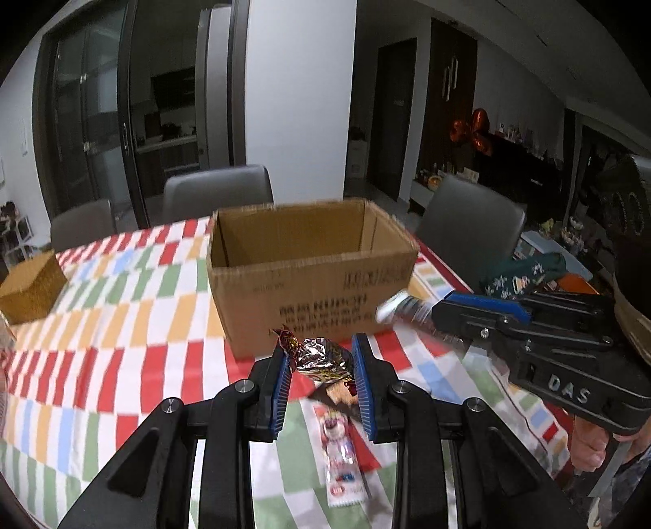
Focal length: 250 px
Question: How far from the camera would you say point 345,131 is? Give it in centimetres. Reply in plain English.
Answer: Somewhere near 131 cm.

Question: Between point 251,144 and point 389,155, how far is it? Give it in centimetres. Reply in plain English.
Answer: It comes to 227 cm.

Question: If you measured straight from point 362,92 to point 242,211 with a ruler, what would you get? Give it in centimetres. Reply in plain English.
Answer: Around 368 cm.

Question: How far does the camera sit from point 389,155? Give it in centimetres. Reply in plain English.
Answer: It's about 291 cm away.

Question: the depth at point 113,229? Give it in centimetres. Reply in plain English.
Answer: It's about 60 cm away.

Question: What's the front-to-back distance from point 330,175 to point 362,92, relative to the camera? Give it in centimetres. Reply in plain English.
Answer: Something like 139 cm.

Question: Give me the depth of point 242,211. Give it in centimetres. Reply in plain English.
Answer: The depth is 33 cm.

